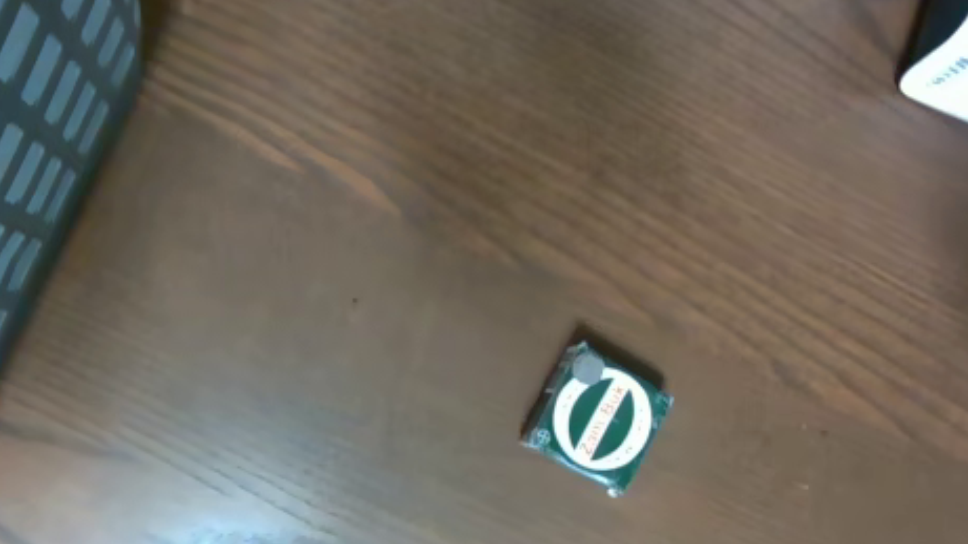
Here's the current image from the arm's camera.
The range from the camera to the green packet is 37.7 centimeters.
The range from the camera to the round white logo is 37.6 centimeters.
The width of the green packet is 6.6 centimeters.
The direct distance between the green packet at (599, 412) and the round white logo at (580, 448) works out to 2.2 centimeters.
